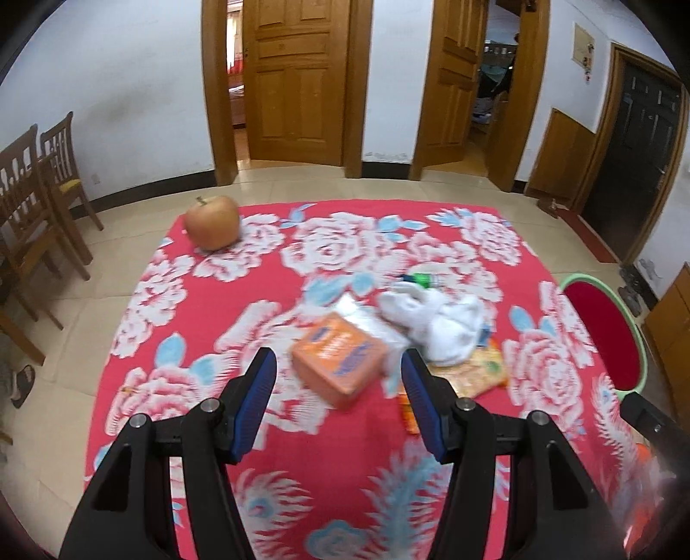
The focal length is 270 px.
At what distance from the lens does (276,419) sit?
17.0cm

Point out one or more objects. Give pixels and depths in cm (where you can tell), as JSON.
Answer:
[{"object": "apple", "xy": [212, 222], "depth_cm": 26.4}, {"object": "red bin", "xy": [604, 332]}, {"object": "table", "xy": [142, 302], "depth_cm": 23.6}]

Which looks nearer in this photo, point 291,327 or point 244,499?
point 244,499

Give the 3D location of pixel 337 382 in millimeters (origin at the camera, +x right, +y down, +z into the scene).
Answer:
(-2, 58, 150)

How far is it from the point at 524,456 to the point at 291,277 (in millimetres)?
251

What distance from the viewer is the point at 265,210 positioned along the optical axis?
36.4 centimetres

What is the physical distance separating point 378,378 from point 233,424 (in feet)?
0.486

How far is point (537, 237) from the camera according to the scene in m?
1.407

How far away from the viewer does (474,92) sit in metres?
1.700

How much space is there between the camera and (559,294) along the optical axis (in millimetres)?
272

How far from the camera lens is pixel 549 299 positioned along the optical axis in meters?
0.267

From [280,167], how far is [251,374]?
78.49 inches

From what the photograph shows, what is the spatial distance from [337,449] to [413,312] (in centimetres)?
11.5

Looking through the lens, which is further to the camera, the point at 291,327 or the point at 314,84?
the point at 314,84

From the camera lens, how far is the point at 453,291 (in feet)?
0.878

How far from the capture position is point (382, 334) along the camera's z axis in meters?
0.196

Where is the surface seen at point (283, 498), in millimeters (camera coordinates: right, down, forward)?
(-39, 141, 129)

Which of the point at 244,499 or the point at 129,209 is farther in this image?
the point at 129,209
